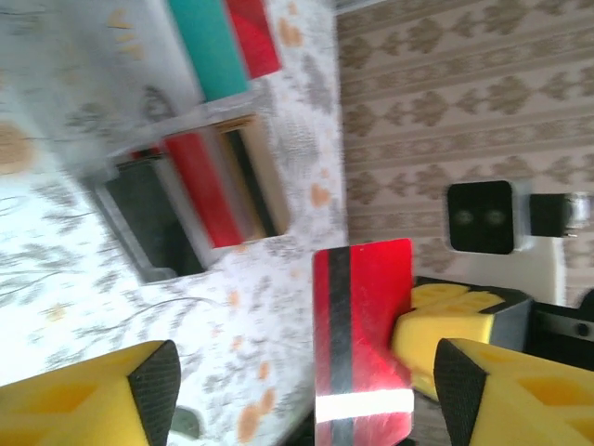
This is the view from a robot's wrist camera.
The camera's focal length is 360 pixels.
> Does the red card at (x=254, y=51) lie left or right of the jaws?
Left
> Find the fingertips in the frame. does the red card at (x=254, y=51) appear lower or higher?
Higher
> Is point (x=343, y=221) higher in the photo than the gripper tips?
Yes
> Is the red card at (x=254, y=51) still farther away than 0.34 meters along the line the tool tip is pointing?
No
